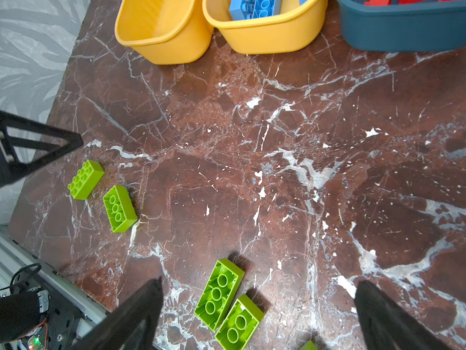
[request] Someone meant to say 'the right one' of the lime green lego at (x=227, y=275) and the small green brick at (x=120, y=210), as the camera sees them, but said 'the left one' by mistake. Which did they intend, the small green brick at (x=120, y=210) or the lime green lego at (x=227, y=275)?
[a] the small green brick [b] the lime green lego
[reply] b
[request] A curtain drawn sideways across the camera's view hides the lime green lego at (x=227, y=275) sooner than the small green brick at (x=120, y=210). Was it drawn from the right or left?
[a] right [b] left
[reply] a
